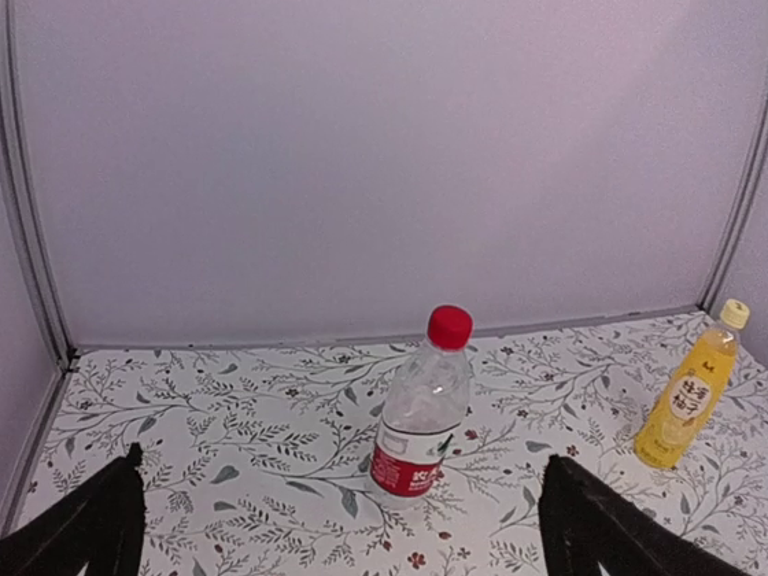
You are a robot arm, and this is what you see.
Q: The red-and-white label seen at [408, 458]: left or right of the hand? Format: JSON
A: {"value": "right"}
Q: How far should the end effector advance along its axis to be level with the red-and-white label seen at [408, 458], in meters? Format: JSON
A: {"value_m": 0.193}
